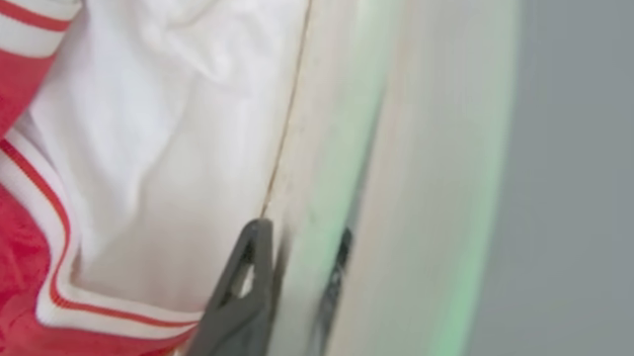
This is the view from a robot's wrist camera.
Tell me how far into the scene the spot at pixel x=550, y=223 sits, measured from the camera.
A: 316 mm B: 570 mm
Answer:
A
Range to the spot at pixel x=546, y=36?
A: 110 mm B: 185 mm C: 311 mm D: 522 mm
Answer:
C
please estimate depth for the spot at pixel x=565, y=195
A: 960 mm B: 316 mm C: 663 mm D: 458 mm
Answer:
B
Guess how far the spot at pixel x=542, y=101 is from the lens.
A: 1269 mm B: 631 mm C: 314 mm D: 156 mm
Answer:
C
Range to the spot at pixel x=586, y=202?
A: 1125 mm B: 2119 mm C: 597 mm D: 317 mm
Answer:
D
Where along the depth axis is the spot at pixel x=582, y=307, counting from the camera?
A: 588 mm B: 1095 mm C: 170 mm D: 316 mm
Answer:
D
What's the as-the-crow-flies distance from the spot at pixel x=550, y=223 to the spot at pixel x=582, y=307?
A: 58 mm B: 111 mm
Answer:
A
